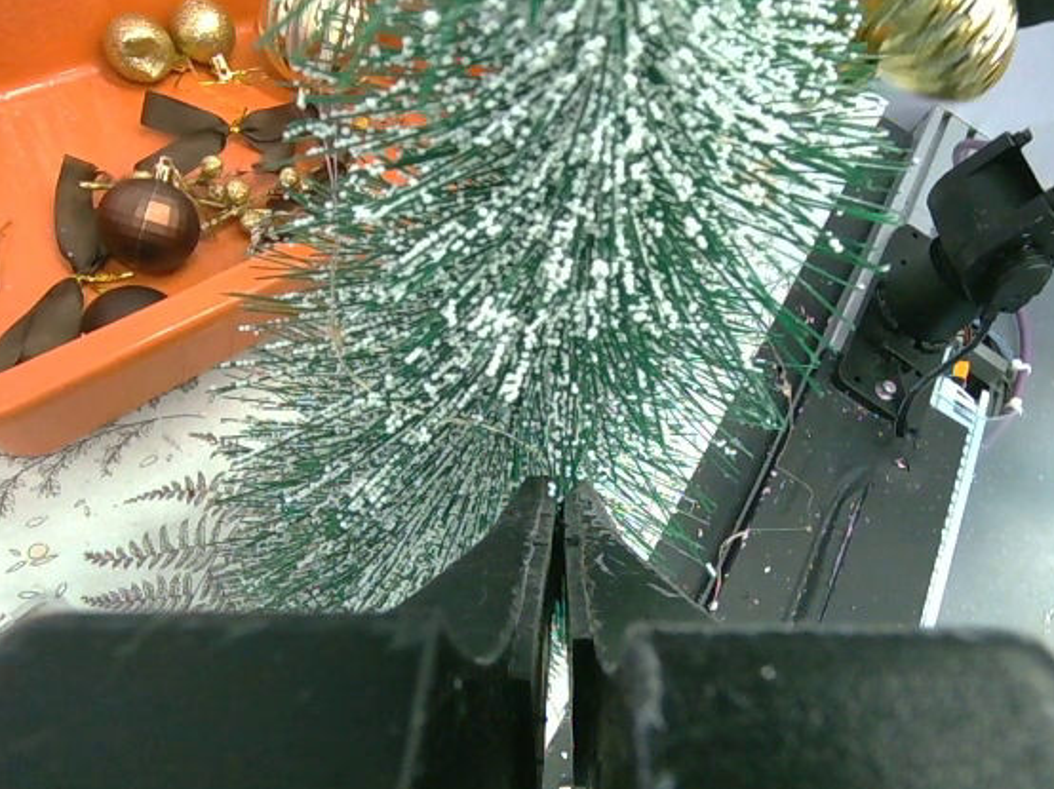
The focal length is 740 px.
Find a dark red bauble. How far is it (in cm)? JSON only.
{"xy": [147, 215], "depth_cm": 37.1}
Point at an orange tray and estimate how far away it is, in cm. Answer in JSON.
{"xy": [40, 97], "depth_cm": 43.1}
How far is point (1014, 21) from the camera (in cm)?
12.3
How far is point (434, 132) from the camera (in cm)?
11.7
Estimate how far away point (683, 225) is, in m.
0.121
